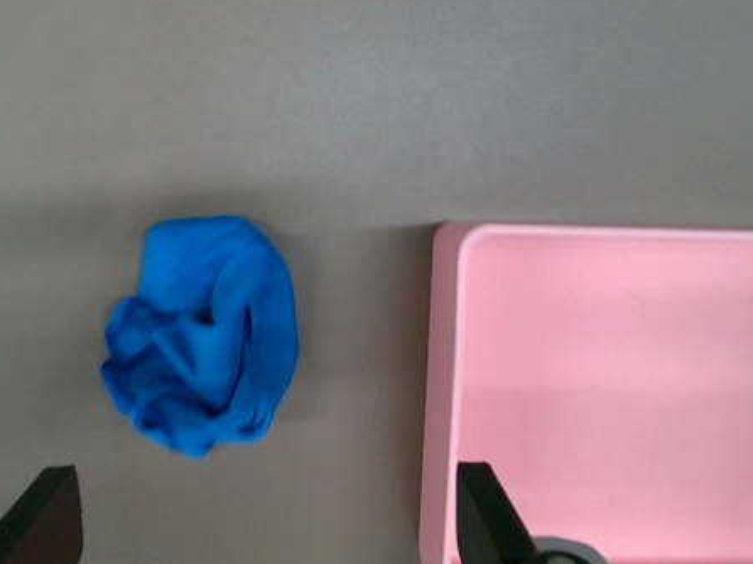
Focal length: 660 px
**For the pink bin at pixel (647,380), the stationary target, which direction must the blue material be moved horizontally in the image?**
right

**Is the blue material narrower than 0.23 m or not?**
Yes

